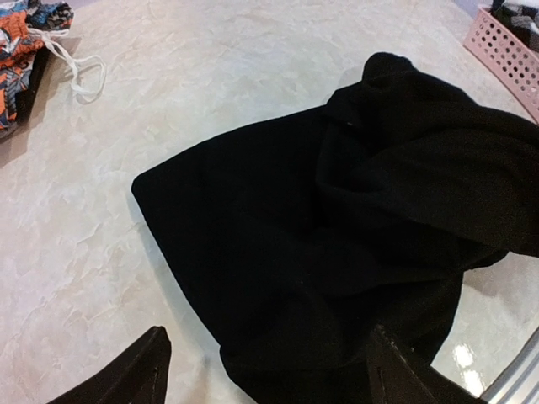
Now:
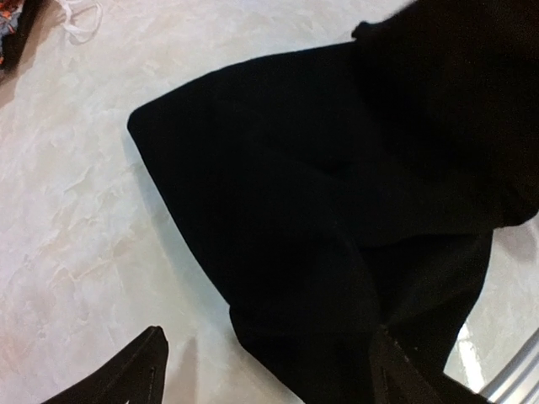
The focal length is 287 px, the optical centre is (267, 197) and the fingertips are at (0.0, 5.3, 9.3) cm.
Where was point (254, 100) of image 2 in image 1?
[241, 169]
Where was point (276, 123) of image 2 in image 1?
[259, 190]
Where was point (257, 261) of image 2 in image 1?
[240, 311]
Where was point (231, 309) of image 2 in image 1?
[221, 348]
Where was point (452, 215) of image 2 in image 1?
[416, 265]
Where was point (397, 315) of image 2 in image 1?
[357, 357]
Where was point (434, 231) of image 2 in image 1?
[399, 280]
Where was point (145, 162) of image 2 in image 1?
[147, 222]
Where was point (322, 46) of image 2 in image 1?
[302, 111]
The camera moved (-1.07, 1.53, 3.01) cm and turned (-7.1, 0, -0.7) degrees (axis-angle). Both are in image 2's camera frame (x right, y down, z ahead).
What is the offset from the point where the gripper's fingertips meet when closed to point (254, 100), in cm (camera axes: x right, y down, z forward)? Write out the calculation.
Same point in image 1: (241, 169)
Lens distortion: too large to triangulate
Depth ≈ 17.7 cm
Right of the camera ≈ -0.8 cm
Down from the camera ≈ -6.2 cm
From the fingertips = (right, down, depth) - fingertips = (-0.8, -6.2, 17.7) - (0.0, 5.3, 9.3) = (-0.8, -11.5, 8.4) cm
Is that point where the fingertips would close? no
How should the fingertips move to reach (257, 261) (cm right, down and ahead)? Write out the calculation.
Same point in image 1: (240, 311)
Lens distortion: too large to triangulate
Depth ≈ 13.0 cm
Right of the camera = (x - centre x) * depth / focal length = (257 - 267) * 13.0 / 287 = -0.5 cm
Down from the camera = (y - centre y) * depth / focal length = (261 - 197) * 13.0 / 287 = 2.9 cm
From the fingertips = (right, down, depth) - fingertips = (-0.5, 2.9, 13.0) - (0.0, 5.3, 9.3) = (-0.5, -2.4, 3.7) cm
Is that point where the fingertips would close? no
